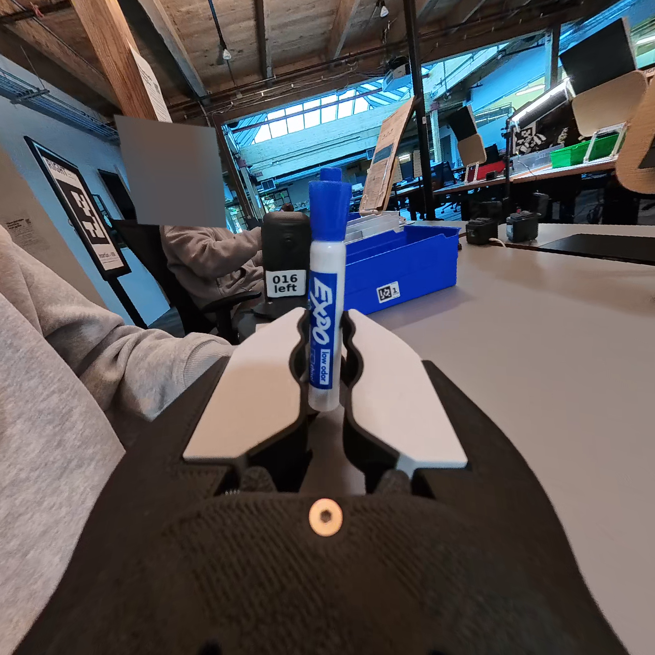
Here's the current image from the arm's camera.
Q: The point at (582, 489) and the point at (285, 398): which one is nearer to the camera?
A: The point at (285, 398)
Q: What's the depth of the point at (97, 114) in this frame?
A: 441.8 cm
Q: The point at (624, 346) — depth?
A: 26.9 cm
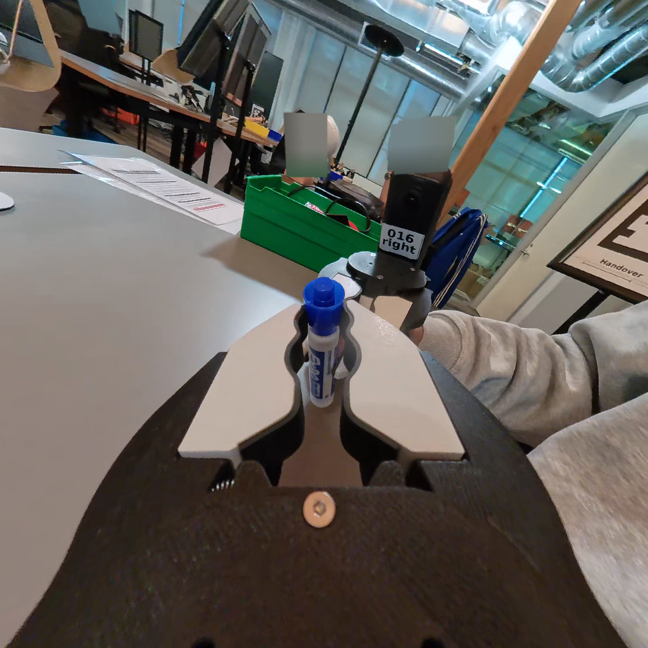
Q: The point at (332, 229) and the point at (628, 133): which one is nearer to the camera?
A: The point at (332, 229)
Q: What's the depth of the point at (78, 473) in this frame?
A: 14.7 cm
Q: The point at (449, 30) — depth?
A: 375.6 cm
